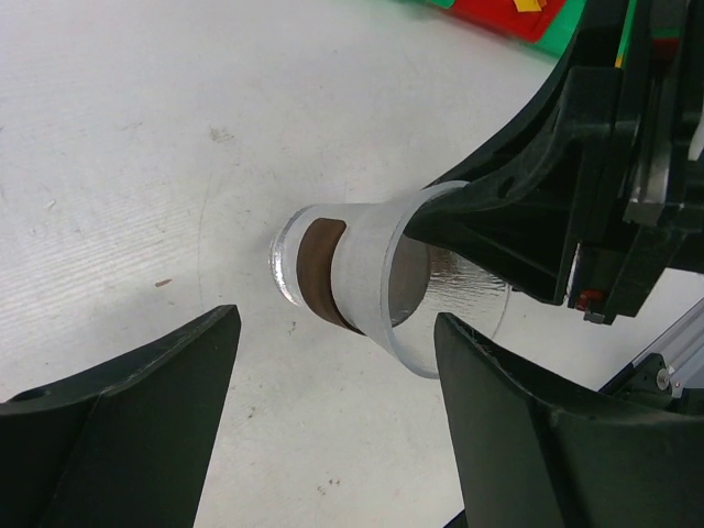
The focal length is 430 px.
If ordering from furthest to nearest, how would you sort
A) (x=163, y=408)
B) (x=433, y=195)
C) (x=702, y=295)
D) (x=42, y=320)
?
1. (x=702, y=295)
2. (x=42, y=320)
3. (x=433, y=195)
4. (x=163, y=408)

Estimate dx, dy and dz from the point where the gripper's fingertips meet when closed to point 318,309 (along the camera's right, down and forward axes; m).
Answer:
(-0.011, 0.003, 0.066)

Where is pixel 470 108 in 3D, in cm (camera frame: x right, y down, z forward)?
(13.3, -17.7, 47.5)

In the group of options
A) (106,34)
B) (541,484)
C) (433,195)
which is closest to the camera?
(541,484)

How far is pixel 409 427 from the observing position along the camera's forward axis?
0.433 metres

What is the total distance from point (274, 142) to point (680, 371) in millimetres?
662

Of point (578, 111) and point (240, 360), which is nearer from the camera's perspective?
point (578, 111)

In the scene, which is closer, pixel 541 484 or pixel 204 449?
pixel 541 484

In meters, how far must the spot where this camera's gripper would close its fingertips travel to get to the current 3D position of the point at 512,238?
0.080

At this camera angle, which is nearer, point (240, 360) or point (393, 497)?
point (240, 360)

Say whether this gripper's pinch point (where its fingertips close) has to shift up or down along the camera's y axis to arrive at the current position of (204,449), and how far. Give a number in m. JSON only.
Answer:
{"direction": "down", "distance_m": 0.033}

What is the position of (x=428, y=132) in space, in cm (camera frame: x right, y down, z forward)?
(8.2, -14.2, 45.0)

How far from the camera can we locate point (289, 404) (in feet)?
1.245

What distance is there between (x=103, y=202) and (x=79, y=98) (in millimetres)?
78

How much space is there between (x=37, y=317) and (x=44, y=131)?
0.435 ft

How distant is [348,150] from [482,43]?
22.2 cm

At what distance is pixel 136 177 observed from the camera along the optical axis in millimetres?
331

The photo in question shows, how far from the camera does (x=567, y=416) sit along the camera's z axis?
0.205 ft

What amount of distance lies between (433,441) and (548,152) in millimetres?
392

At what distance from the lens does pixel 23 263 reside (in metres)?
0.298

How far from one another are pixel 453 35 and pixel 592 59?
0.400 metres

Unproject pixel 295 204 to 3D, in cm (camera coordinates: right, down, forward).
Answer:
(-4.8, -5.8, 38.6)

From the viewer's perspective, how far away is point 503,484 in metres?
0.083

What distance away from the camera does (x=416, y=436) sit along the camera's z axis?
436 mm

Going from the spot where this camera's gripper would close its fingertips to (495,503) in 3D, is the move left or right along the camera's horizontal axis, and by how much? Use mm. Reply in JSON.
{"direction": "right", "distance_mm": 35}

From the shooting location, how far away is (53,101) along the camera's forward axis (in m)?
0.308

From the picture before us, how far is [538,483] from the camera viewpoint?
0.068 meters
